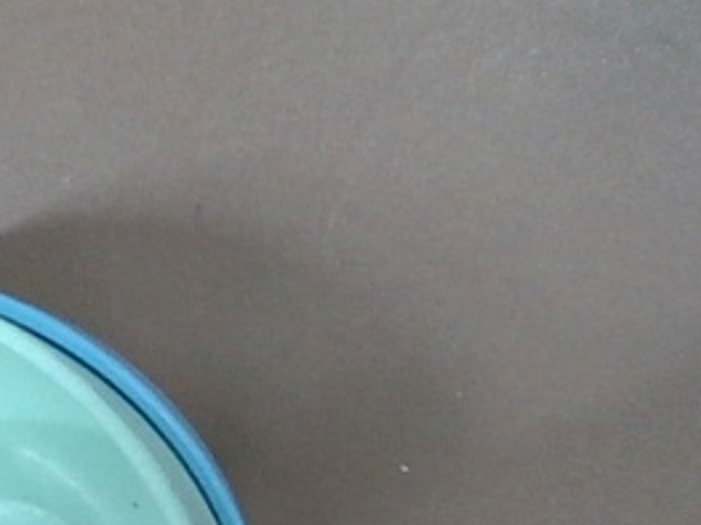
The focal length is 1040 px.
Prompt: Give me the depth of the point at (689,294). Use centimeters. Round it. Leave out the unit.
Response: 21

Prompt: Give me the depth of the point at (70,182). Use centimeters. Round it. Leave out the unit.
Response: 21

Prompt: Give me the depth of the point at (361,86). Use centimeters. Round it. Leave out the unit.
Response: 21

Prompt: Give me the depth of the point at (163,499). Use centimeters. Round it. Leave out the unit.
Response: 15

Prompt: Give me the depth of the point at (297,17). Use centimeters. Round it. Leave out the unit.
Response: 21

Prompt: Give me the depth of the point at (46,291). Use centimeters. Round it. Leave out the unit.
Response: 21

